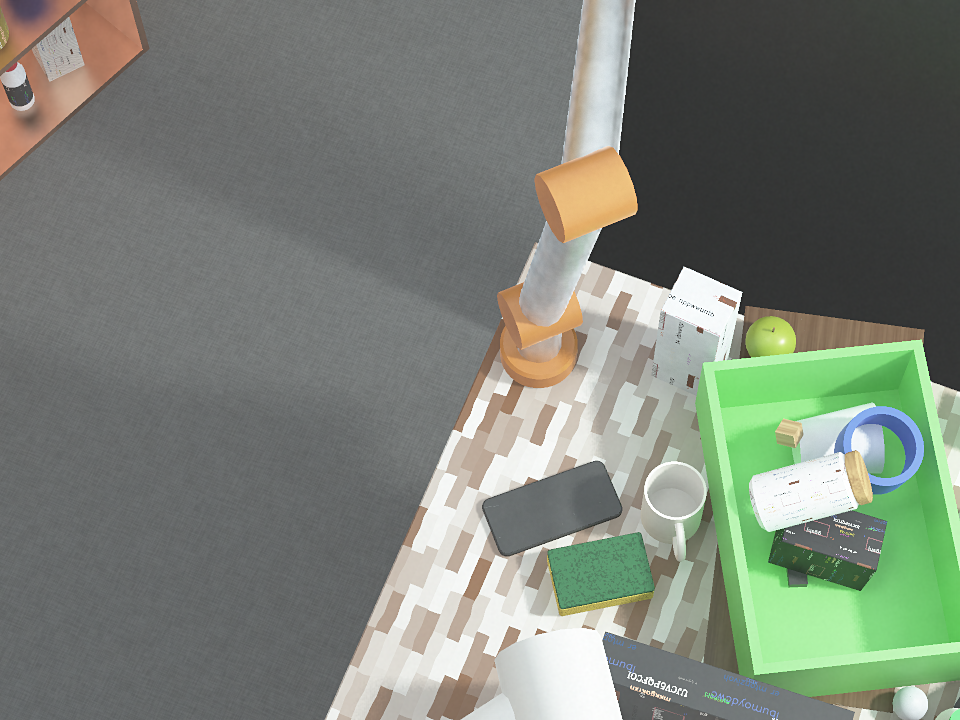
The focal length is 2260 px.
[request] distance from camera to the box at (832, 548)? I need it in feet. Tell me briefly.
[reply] Looks like 8.5 feet.
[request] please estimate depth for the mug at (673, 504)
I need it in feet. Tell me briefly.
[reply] Estimated at 8.9 feet.
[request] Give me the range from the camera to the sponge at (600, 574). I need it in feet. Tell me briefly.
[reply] Somewhere near 8.7 feet.
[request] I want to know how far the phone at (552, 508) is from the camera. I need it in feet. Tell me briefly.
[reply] About 8.9 feet from the camera.
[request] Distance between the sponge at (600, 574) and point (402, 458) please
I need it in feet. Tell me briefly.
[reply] They're about 3.7 feet apart.
